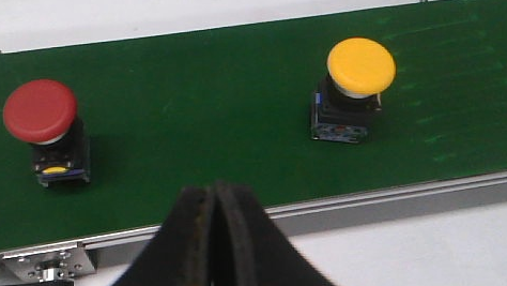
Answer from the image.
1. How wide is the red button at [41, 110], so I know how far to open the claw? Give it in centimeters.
About 3.9cm.
